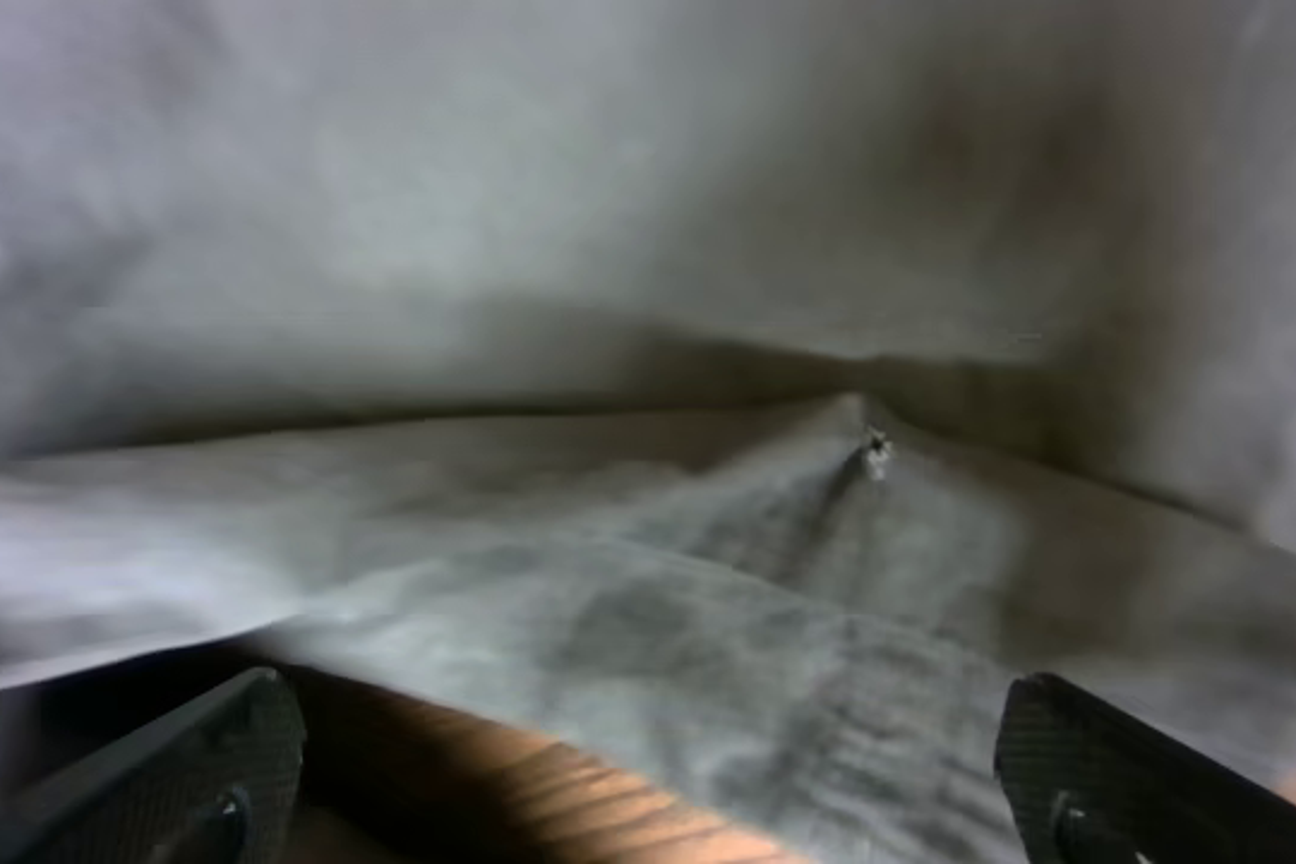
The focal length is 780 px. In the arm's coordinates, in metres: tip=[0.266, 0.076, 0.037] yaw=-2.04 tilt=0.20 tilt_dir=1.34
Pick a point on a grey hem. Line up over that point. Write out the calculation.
Grey hem: pixel (680, 603)
Where the gripper would land: (699, 515)
Gap right in the picture ~ -0.003 m
Gap up in the picture ~ -0.021 m
Picture right, in the arm's axes = (cos(yaw), sin(yaw)) = (cos(-2.04), sin(-2.04)) = (-0.452, -0.892)
Picture up, in the arm's axes = (-sin(yaw), cos(yaw)) = (0.892, -0.452)
Move = gap right * picture right + gap up * picture up = -0.003 * (-0.452, -0.892) + (-0.021) * (0.892, -0.452) = (-0.017, 0.012) m
New position = tip + move = (0.266, 0.076) + (-0.017, 0.012) = (0.249, 0.088) m
Length of the move = sqrt((-0.017)**2 + 0.012**2) = 0.021 m
Lined up before the move (within 0.02 m)? 0.021 >= 0.02, so no
